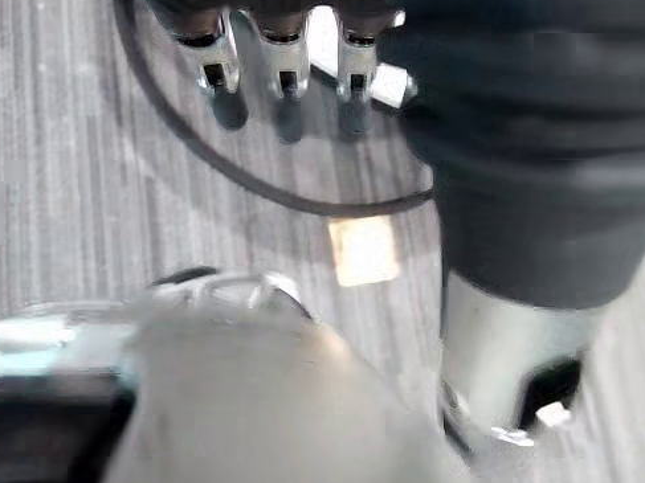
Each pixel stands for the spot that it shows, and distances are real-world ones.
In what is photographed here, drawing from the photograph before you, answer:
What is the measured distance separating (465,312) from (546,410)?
1.63 inches

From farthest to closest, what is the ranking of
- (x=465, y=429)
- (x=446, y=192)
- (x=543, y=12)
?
(x=465, y=429) → (x=446, y=192) → (x=543, y=12)

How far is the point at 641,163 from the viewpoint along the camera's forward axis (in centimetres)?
6.4

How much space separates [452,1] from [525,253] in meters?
0.048

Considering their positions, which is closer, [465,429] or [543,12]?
[543,12]

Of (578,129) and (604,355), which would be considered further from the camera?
(604,355)

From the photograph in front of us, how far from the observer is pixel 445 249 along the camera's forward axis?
100mm

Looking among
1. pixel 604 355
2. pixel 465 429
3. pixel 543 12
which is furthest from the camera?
pixel 604 355

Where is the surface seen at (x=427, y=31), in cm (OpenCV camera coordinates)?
(1.5, -3.0, 5.6)

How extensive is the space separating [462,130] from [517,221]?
0.019m

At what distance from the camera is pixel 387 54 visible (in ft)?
0.223

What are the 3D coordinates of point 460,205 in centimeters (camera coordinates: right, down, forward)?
(2.8, -0.7, 8.1)

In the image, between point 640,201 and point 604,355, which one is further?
point 604,355

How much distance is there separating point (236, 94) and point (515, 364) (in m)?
0.138

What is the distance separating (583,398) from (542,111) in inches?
23.34

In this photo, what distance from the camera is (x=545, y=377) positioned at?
4.00 inches

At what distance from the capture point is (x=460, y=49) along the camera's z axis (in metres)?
0.055

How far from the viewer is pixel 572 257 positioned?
7.4 centimetres

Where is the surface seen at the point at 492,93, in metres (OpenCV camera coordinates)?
(0.026, -0.023, 0.060)

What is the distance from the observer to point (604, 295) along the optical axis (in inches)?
3.25

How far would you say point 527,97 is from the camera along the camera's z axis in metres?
0.060

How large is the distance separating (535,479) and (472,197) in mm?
536

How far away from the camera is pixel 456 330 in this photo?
3.99 inches
